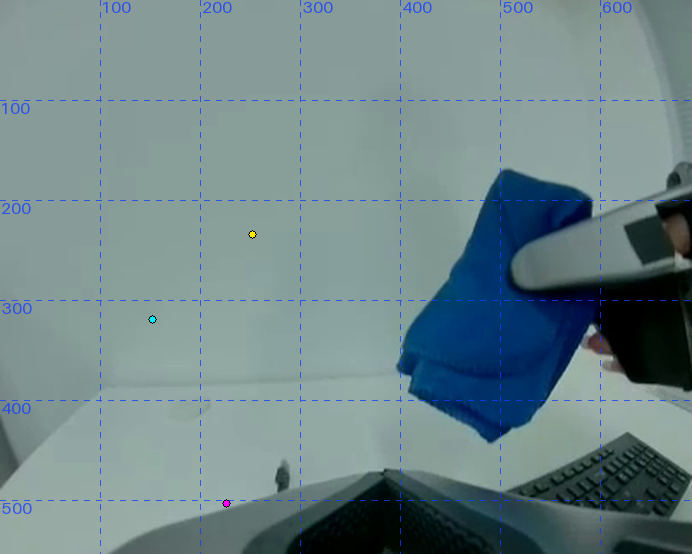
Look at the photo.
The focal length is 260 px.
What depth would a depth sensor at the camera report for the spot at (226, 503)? 0.173 m
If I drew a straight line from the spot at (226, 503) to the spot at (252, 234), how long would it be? 0.379 m
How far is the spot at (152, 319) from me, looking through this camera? 0.400 m
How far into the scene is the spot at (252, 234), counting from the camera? 0.436 m
